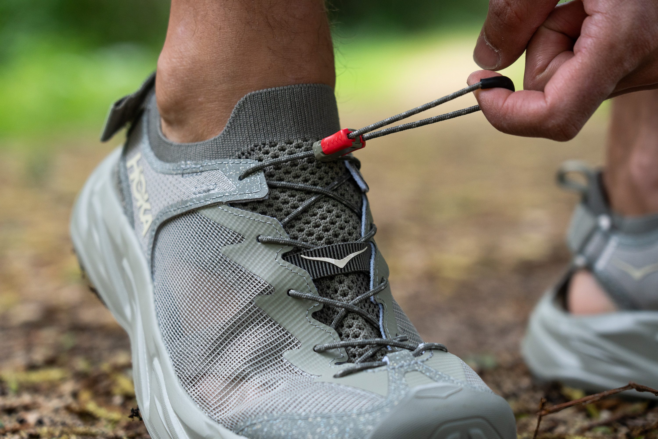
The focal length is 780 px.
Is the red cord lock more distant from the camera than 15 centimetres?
Yes.
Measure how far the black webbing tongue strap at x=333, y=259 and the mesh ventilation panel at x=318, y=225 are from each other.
~2.0 centimetres.
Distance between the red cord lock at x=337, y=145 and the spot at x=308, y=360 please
~10.2 centimetres.
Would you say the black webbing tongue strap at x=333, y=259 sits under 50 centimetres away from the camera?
Yes.
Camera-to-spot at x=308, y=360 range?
~34.8 centimetres.
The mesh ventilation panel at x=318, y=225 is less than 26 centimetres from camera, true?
No.
